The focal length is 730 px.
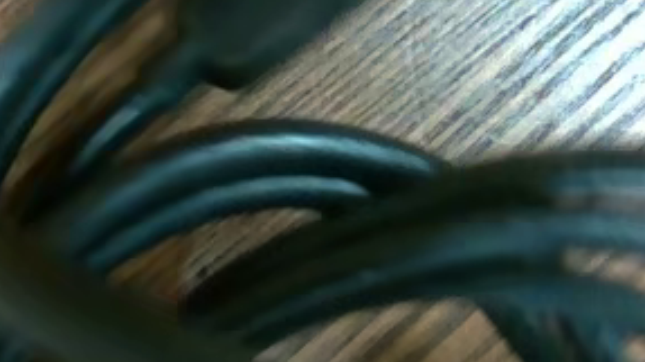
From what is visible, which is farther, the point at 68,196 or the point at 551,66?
the point at 551,66

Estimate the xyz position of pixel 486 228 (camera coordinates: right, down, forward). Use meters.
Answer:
(0.022, 0.007, 0.105)

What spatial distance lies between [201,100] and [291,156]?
14 mm

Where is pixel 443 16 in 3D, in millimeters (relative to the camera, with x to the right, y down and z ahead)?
(17, -24, 111)

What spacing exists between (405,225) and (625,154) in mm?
47

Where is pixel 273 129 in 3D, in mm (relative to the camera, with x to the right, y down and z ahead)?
(-7, -7, 98)

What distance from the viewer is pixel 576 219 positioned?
0.372 ft

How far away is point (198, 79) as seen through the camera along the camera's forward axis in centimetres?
9.5

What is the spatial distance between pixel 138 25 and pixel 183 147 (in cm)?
1.7

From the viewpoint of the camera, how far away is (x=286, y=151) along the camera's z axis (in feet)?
0.320

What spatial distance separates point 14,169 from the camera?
3.46 inches

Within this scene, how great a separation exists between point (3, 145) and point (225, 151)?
0.028 meters

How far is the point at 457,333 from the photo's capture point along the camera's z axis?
0.405 feet

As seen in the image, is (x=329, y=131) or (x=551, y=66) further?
(x=551, y=66)

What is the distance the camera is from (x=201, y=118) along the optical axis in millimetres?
98

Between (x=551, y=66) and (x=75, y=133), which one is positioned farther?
(x=551, y=66)

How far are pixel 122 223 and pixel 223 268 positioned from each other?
0.058 ft

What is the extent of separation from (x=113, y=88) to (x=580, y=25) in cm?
7.3

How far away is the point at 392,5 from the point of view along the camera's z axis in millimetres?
108

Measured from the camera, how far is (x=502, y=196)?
109 millimetres

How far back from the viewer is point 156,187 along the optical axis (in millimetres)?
91
